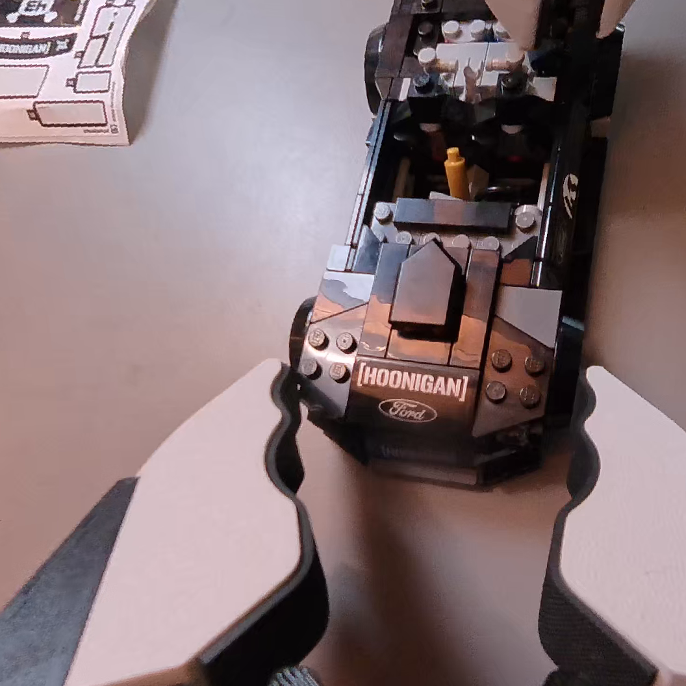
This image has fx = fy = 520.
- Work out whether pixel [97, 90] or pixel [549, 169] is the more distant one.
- Pixel [97, 90].
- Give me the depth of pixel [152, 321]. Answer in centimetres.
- 20.2 cm.
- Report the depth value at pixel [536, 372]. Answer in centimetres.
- 11.8 cm.
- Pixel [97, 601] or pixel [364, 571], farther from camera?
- Pixel [364, 571].
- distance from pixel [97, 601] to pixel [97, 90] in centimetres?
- 22.0 cm.
